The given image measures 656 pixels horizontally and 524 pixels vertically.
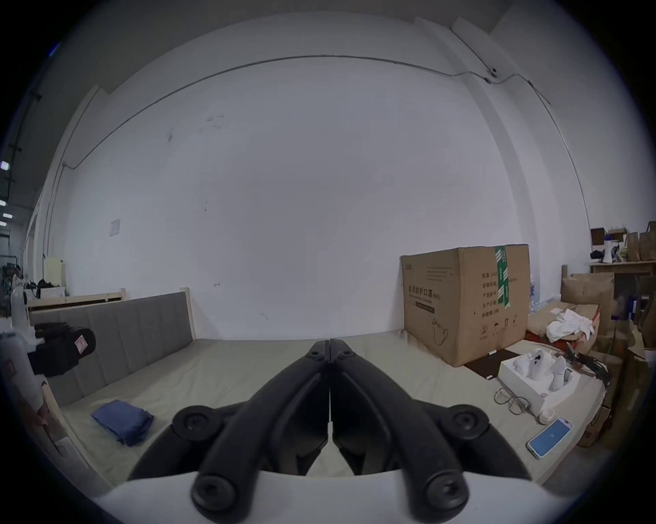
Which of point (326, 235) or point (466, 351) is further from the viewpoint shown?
point (326, 235)

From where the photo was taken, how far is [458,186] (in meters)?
1.25

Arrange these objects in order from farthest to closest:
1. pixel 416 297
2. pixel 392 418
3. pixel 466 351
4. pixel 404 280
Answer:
1. pixel 404 280
2. pixel 416 297
3. pixel 466 351
4. pixel 392 418

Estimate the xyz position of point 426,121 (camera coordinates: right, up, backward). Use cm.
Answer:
(86.4, 123.6, -126.4)

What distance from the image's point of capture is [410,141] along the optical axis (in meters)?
1.26

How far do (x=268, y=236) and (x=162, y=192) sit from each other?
1129mm

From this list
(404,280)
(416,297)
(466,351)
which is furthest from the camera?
(404,280)

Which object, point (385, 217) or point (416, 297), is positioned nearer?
point (416, 297)

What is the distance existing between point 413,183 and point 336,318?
1.09m

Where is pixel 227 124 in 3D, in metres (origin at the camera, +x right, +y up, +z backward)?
(-0.857, 1.179, -1.236)

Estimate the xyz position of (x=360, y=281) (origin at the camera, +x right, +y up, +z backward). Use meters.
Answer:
(0.208, -0.124, -1.226)

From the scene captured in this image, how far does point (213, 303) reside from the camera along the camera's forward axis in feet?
3.90

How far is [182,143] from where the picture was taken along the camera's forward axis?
1.22 metres

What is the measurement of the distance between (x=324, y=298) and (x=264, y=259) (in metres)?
0.46

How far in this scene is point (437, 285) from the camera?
803 millimetres

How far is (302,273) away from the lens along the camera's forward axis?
1.22m

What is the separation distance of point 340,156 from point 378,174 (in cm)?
29.5

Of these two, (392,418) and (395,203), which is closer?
(392,418)

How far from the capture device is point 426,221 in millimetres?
1242

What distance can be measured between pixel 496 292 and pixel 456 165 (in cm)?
118.8

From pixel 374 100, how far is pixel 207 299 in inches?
81.91

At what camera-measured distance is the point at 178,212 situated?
1199 millimetres

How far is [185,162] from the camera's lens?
1.21m
